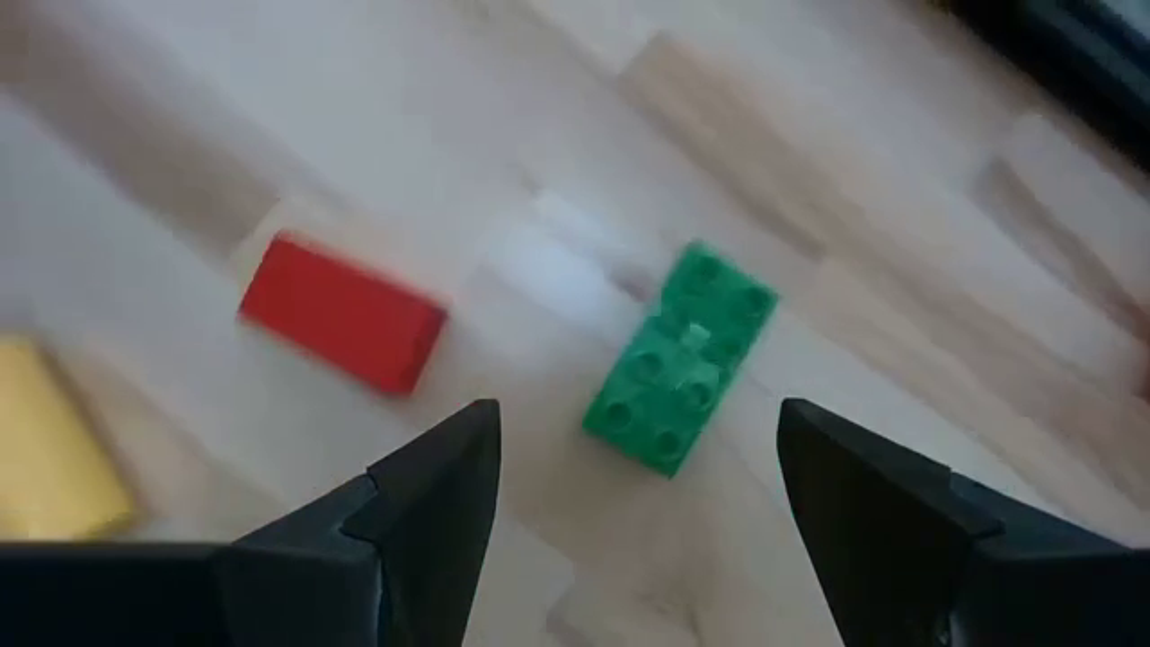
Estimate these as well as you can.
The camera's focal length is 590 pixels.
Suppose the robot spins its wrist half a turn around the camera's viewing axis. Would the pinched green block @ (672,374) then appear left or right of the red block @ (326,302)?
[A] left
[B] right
A

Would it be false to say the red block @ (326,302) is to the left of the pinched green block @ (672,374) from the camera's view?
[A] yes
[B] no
B

